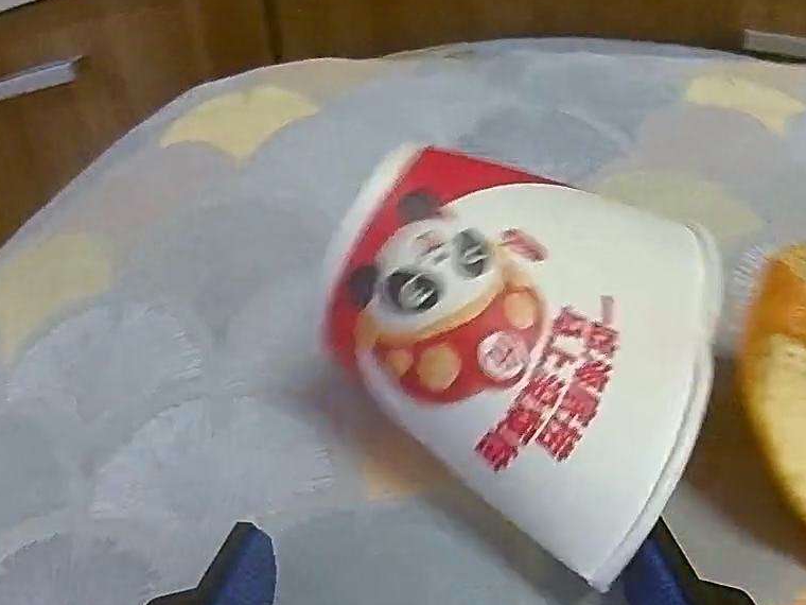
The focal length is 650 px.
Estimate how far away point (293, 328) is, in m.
0.16
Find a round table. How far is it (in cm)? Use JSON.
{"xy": [49, 409], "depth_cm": 14.5}
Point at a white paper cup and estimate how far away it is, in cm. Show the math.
Pixel: (537, 356)
Edge pixels: (333, 236), (697, 435)
Apparent size = √((697 - 333)² + (435 - 236)²) = 415 px
Real size ≈ 7.3 cm
Distance = focal length × real size / apparent size = 650 × 7.3 / 415 = 11.4 cm
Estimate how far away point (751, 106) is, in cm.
22.6
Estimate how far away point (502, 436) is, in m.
0.11
